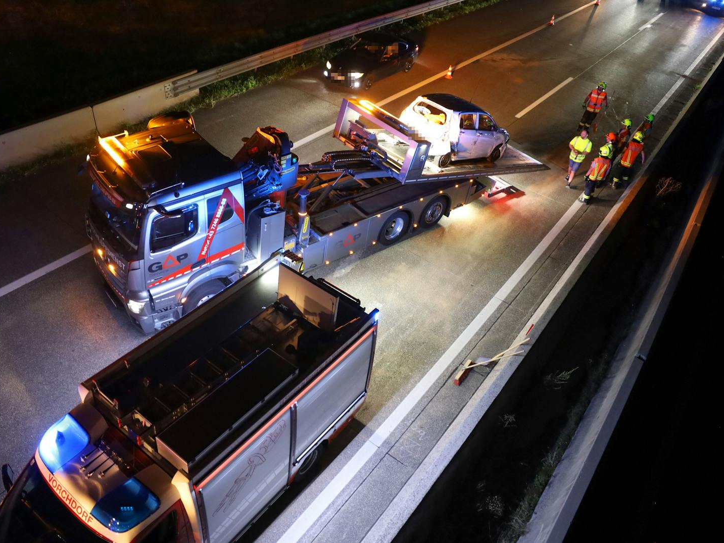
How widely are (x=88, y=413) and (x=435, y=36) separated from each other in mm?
20407

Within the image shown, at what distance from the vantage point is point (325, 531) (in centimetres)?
666

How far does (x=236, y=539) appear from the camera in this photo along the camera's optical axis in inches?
238

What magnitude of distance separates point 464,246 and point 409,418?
455cm

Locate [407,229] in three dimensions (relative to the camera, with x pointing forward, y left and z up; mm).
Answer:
(11283, -915, 854)

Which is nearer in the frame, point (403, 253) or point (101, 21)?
point (403, 253)

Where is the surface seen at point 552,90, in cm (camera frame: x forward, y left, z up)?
(1890, -642, 610)

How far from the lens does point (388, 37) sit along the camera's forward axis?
17.8 metres

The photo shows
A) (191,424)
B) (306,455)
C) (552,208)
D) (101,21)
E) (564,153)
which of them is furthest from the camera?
(101,21)

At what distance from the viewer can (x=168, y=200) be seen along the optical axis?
706 centimetres

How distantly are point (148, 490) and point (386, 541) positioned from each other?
309 centimetres

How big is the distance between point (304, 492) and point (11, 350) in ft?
16.0

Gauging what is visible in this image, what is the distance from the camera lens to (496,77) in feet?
62.7

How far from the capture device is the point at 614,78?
2062cm

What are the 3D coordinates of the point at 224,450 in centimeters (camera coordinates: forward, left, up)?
(501, 123, -160)

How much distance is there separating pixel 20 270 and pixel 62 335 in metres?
1.86

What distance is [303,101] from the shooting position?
15927mm

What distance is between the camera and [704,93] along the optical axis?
19954 millimetres

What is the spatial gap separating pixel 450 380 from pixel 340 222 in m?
3.27

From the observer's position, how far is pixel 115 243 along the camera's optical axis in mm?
7390

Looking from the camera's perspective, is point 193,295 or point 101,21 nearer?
point 193,295

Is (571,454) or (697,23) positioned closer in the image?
(571,454)

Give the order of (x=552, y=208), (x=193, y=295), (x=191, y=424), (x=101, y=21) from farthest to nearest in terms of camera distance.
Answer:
(x=101, y=21)
(x=552, y=208)
(x=193, y=295)
(x=191, y=424)
